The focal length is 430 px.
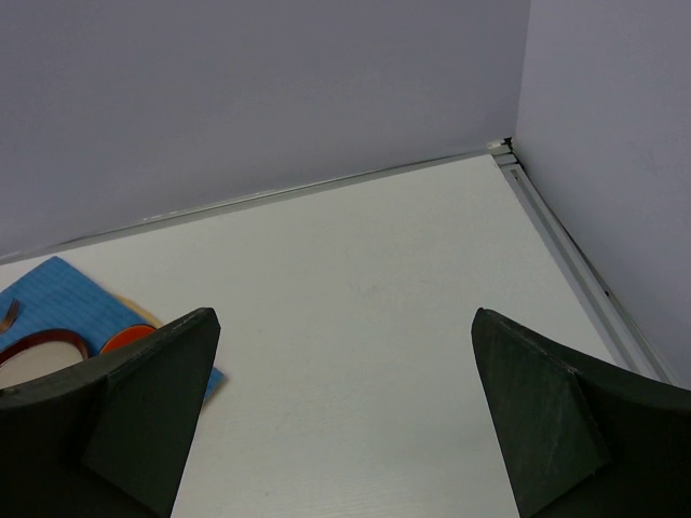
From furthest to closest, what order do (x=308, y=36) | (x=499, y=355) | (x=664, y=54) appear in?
(x=308, y=36) → (x=664, y=54) → (x=499, y=355)

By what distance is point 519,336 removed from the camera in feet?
0.361

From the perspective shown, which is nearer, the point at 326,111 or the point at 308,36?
the point at 308,36

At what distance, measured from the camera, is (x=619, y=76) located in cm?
45.5

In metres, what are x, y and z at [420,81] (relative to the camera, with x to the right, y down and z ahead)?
(0.126, -0.280, 0.673)

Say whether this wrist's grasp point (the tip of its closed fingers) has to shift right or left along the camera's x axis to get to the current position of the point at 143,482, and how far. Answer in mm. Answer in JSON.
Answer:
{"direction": "left", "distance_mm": 45}

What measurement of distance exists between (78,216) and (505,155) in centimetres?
79.7

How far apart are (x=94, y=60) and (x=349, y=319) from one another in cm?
50.8

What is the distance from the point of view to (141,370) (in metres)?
0.096

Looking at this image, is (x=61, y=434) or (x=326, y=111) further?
(x=326, y=111)

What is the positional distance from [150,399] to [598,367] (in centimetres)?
10.1

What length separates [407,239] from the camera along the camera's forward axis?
0.644 m

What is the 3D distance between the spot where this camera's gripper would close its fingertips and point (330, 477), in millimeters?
362

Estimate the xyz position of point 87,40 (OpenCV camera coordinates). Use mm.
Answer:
(-344, -294, 570)

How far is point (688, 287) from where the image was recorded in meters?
0.423

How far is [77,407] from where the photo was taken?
0.240 ft

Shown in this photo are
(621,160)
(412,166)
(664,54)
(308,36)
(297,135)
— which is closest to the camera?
(664,54)

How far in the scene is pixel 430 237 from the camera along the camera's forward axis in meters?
0.637

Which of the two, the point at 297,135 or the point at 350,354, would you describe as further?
the point at 297,135

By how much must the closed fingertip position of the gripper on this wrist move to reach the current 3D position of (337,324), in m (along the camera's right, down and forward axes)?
(-0.006, 0.068, 0.419)

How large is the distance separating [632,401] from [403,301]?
0.508m

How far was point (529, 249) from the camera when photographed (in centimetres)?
58.7

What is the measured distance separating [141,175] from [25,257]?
0.314 metres

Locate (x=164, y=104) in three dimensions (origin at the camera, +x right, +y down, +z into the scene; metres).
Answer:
(-0.273, -0.236, 0.651)

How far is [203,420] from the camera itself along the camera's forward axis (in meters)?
0.513

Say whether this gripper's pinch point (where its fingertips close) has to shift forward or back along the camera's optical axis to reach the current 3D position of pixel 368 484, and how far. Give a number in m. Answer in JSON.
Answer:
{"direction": "forward", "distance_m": 0.283}

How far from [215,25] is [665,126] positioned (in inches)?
21.60
